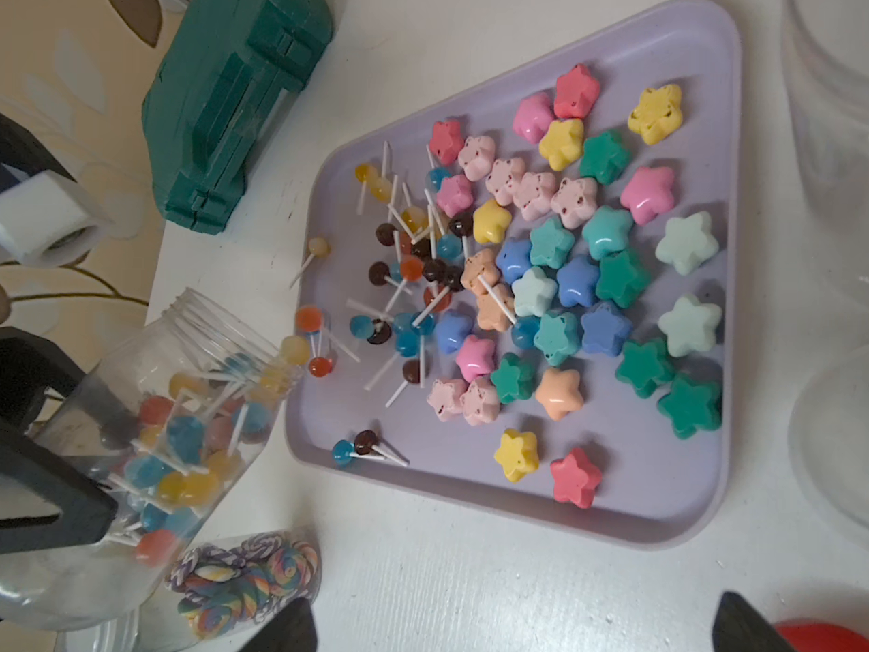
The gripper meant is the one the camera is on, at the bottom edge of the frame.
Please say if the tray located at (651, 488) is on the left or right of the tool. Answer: Right.
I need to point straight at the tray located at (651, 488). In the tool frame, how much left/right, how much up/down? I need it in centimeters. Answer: Right 6.1 centimeters, down 4.2 centimeters.
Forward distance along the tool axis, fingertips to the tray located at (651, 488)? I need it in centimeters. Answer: 8.9 centimeters.
